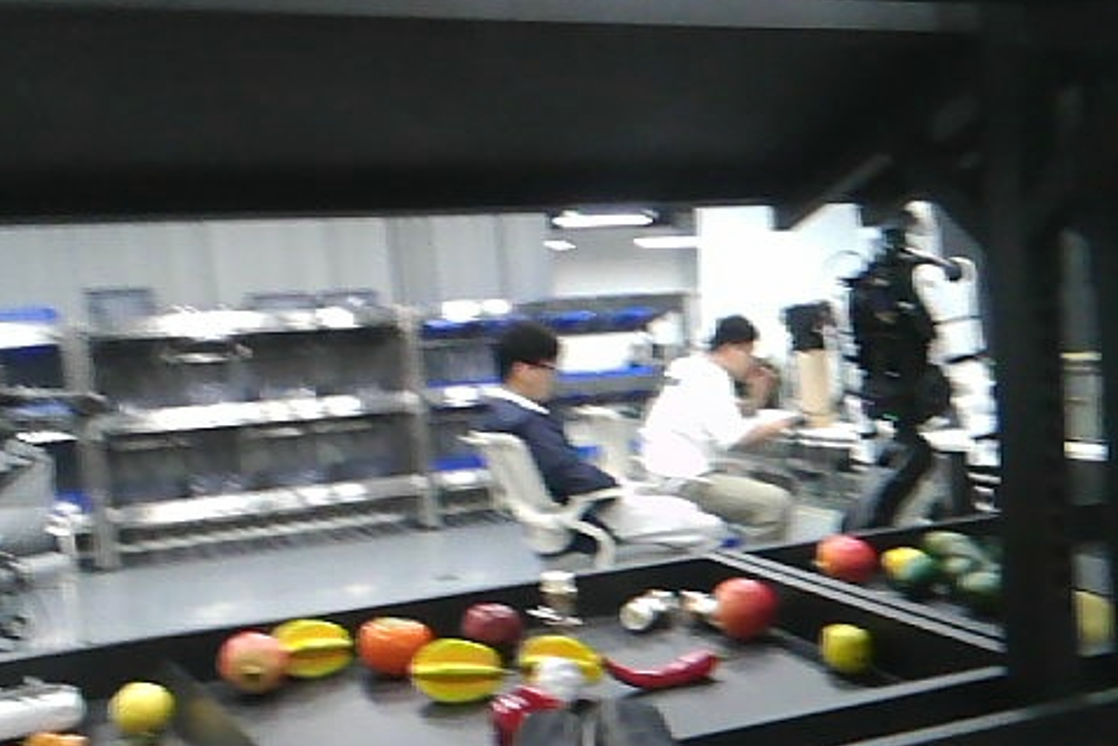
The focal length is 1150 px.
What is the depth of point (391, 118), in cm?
102.7
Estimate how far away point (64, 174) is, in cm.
108.6
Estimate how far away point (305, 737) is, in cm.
124.0
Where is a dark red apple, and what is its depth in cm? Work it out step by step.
Position in the image: (742, 602)
Endpoints: (714, 609), (777, 609)
Size in the image = 777 - 714 = 63 px
Real size: about 8.1 cm
Depth = focal length * real size / size in the image = 1150 * 8.1 / 63 = 147.9 cm
